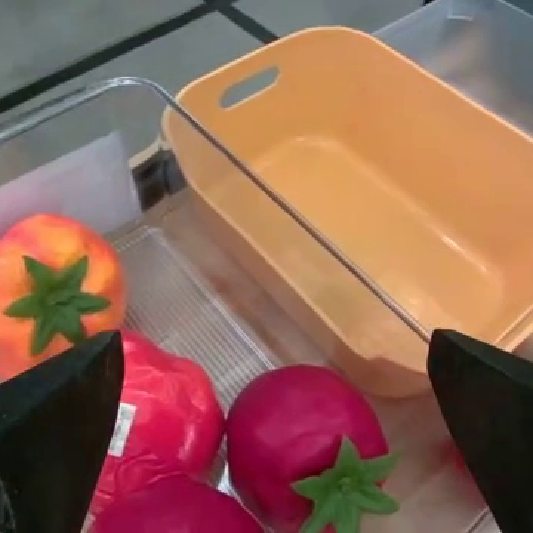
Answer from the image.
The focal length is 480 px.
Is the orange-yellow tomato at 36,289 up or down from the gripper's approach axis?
Down.

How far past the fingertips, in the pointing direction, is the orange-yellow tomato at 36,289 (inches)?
Approx. 3.6 inches.

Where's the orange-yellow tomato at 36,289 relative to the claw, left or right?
Left.

